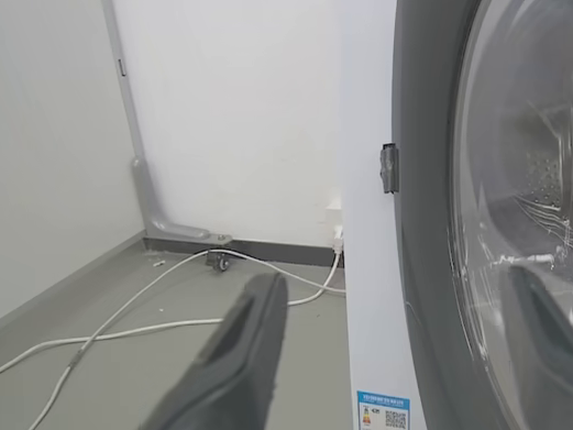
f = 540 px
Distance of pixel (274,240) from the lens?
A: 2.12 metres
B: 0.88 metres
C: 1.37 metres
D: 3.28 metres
C
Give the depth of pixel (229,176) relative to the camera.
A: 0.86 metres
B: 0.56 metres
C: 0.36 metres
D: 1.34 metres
D
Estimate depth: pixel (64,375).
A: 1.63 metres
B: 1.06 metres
B
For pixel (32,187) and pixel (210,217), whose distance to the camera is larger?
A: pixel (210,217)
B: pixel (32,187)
A
